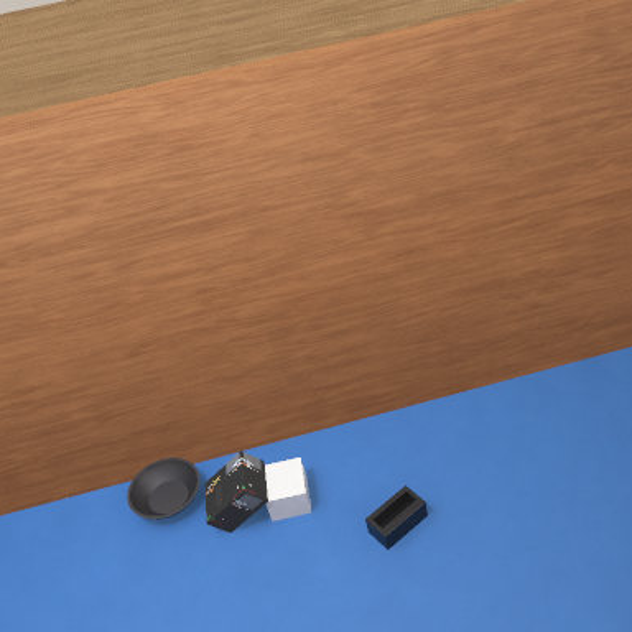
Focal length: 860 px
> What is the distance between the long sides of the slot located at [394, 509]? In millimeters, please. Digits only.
18
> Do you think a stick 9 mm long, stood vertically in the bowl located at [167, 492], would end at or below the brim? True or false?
True.
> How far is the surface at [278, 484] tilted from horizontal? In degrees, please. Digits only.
0
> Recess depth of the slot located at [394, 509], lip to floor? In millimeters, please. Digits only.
21
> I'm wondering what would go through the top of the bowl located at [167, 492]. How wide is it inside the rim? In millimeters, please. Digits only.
85
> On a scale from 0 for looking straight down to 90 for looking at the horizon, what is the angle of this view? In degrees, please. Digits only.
48
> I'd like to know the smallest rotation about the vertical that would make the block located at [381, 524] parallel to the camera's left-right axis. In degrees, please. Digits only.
39
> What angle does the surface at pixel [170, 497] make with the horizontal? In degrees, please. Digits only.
0
